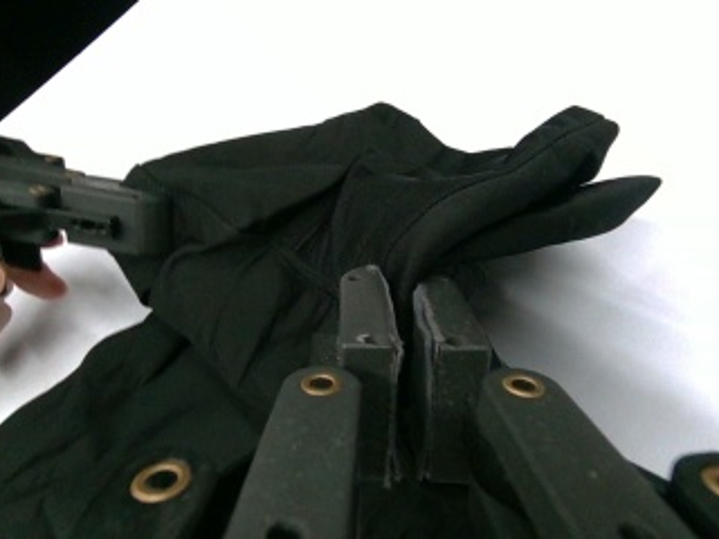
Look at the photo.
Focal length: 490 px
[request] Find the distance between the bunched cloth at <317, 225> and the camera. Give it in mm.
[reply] 176
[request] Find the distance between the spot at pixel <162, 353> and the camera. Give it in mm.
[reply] 207
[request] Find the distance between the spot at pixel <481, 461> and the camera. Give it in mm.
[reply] 67
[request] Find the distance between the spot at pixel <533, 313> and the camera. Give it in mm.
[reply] 168
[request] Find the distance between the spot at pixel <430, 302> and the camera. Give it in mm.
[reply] 90
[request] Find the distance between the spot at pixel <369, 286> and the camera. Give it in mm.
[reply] 97
